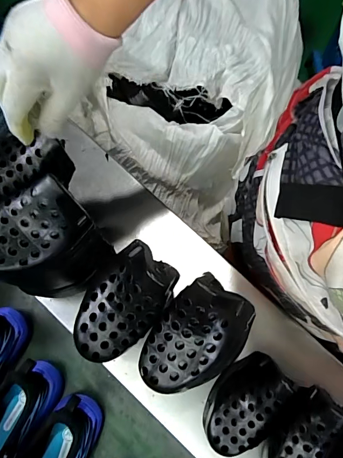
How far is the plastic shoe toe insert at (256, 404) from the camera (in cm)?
43.5
